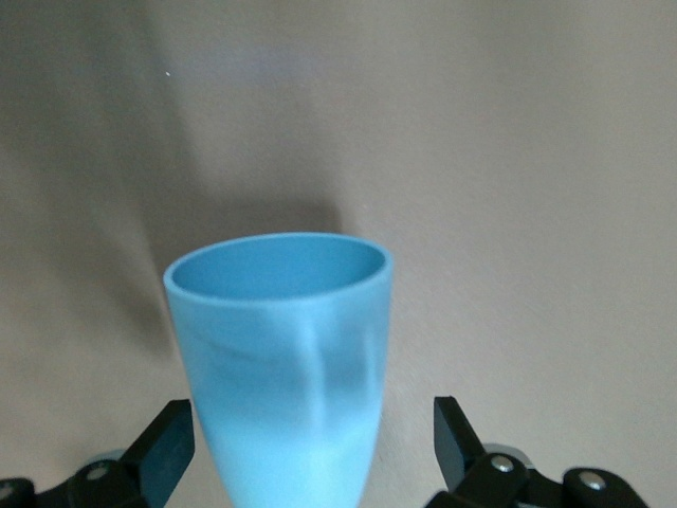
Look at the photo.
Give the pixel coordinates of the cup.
[280, 349]
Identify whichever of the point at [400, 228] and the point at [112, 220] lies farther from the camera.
the point at [400, 228]
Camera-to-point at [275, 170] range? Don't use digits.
eighteen centimetres
